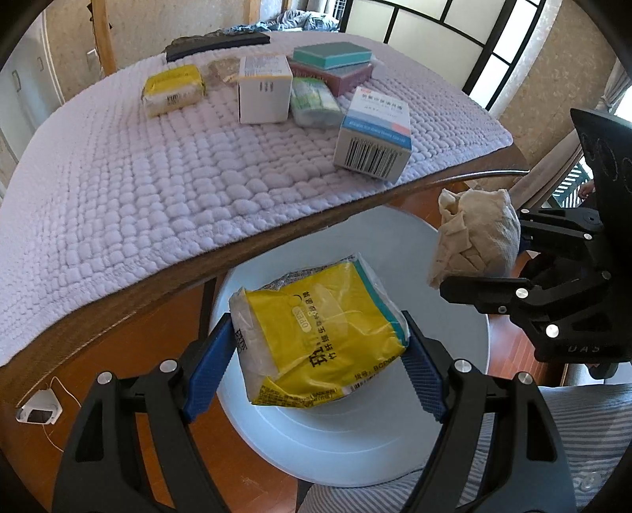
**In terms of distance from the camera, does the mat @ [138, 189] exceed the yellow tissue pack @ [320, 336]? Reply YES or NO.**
YES

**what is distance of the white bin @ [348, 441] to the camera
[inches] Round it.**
~9 in

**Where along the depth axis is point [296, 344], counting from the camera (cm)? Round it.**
~9 cm

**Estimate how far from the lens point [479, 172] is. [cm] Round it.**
~19 cm

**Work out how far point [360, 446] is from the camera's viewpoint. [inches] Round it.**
~8 in

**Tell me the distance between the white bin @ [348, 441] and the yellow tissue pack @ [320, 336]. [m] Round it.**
~0.22 m

